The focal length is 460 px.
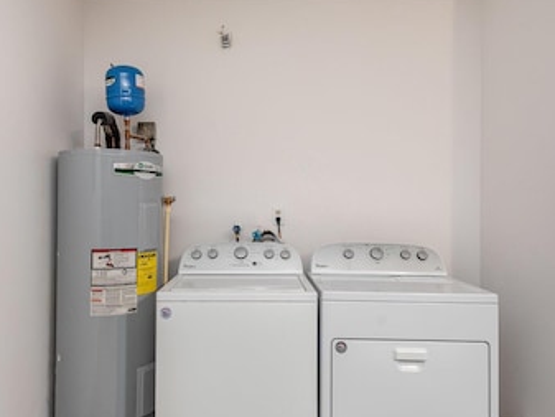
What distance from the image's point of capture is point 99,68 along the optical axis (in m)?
2.53

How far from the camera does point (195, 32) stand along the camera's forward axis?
2541 mm

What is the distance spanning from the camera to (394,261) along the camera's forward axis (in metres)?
2.33

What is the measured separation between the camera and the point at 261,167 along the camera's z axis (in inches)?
102

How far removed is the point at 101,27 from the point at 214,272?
1.52 metres

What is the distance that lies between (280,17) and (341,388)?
1925mm

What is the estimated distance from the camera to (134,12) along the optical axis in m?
2.53

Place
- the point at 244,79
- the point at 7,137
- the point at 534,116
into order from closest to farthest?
the point at 7,137 < the point at 534,116 < the point at 244,79

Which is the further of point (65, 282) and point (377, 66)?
point (377, 66)

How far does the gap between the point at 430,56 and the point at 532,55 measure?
23.1 inches

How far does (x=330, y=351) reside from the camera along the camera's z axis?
1.81 metres

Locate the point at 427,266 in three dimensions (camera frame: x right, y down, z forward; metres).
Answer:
(0.73, 0.28, 2.33)

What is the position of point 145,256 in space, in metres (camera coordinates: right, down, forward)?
(-0.60, 0.22, 2.08)

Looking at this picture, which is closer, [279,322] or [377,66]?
[279,322]

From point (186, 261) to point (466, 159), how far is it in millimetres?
1619

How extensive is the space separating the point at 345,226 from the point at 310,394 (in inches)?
41.1

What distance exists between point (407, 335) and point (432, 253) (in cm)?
67

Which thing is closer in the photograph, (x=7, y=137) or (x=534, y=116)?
(x=7, y=137)

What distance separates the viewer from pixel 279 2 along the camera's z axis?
256cm

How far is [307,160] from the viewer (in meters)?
2.59

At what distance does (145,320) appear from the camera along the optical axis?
208 cm

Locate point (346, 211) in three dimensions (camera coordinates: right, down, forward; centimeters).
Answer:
(38, 2, 260)

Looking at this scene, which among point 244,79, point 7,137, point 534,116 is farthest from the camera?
point 244,79
